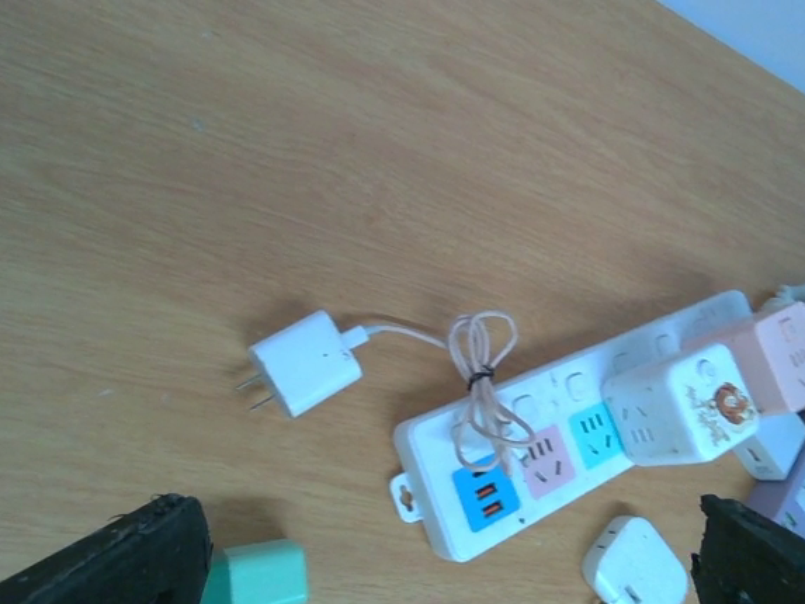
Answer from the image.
If I add a logo on one half, which half makes it overlap the white plug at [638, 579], right or left?
1) right 2) left
1
To spot the pink cube at [779, 350] near the end of an edge-to-edge sweep of the photo, should the sweep begin at the left or right edge?
1) right 2) left
2
Setting something down next to the white plug but not between the pink cube at [779, 350] and the white plug, which side of the white plug should it go, right or left?
1) left 2) right
1
